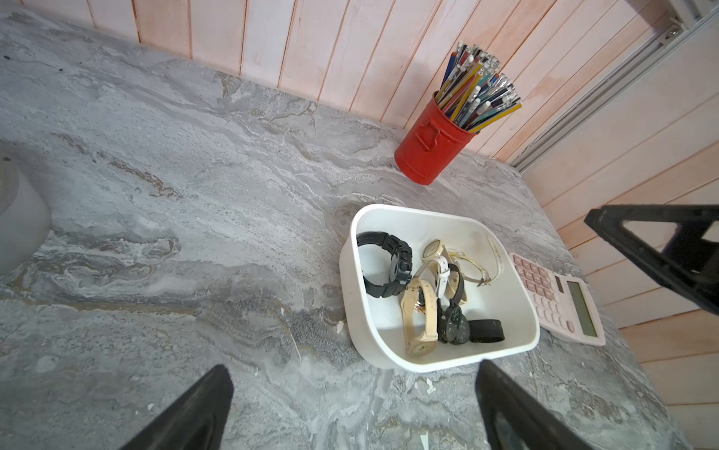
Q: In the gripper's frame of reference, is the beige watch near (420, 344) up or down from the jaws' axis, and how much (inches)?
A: down: 4.9 inches
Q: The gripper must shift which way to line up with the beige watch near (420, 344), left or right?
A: right
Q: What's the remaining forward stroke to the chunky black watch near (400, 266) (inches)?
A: roughly 6.5 inches
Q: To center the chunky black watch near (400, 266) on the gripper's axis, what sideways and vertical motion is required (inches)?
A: right: 2.0 inches and down: 2.7 inches
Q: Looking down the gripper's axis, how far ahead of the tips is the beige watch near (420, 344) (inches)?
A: roughly 4.6 inches
